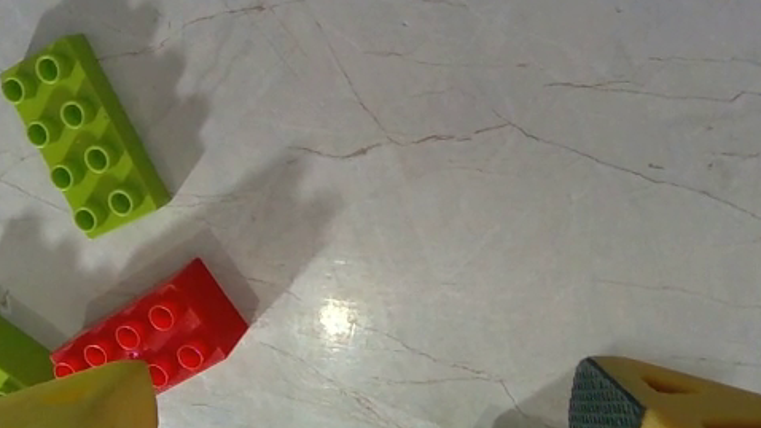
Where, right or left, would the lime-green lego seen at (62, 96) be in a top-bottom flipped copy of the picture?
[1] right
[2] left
[2] left
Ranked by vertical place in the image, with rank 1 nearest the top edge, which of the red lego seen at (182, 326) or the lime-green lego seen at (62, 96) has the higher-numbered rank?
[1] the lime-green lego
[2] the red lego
[2] the red lego
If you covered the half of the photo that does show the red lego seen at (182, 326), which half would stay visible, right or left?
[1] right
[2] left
[1] right
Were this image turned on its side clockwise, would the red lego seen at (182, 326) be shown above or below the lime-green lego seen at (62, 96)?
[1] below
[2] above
[1] below
